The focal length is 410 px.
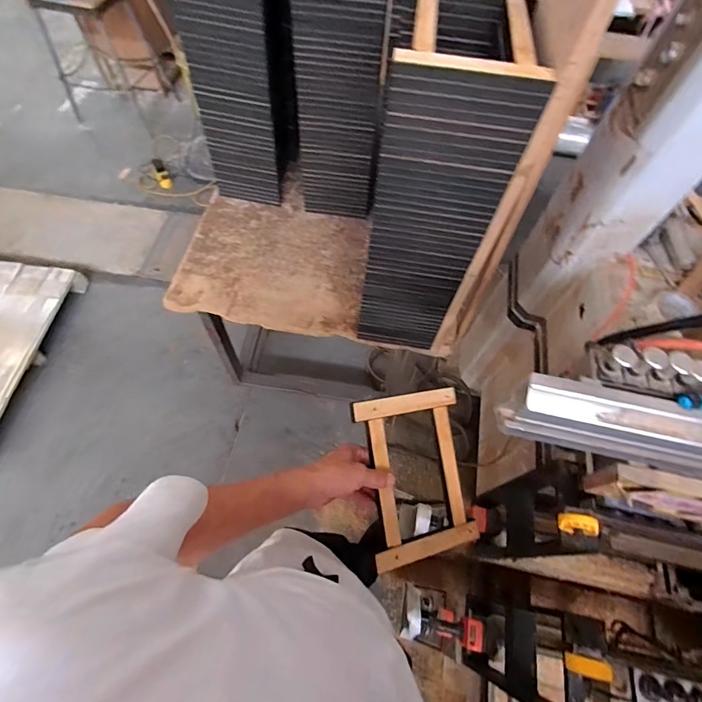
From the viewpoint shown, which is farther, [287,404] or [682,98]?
[287,404]

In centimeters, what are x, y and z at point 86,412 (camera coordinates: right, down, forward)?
(-111.3, 25.4, 171.8)

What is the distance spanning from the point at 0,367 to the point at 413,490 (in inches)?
67.89

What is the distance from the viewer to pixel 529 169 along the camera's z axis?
1.822ft

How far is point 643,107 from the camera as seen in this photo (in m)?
0.72

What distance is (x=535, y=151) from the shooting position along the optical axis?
0.53m

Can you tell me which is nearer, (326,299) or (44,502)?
(326,299)

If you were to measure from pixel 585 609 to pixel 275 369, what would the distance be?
1.43 meters

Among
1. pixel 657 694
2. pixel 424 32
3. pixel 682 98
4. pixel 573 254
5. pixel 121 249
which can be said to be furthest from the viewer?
pixel 121 249

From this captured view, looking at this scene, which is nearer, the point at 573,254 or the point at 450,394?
the point at 450,394

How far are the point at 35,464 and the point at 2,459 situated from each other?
0.11 m

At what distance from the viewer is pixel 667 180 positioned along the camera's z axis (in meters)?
0.74

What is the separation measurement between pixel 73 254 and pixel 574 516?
2369 millimetres

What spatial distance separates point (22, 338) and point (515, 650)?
2.00m

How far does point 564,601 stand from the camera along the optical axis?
4.643ft

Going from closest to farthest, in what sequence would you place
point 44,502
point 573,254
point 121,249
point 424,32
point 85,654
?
point 85,654
point 424,32
point 573,254
point 44,502
point 121,249

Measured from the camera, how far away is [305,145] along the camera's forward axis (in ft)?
3.41

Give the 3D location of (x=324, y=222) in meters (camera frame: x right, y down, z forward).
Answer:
(-0.081, -0.392, 1.224)

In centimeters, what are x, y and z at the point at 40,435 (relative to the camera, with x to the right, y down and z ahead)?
(-130.9, 35.2, 172.8)

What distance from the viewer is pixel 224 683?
199 millimetres

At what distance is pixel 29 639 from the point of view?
179 millimetres

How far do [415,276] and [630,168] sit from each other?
434mm

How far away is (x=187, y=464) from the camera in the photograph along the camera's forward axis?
61.33 inches
